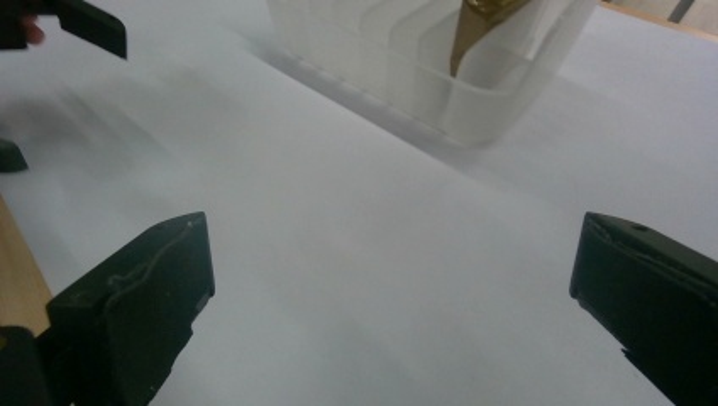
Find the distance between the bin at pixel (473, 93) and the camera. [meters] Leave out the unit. 0.212
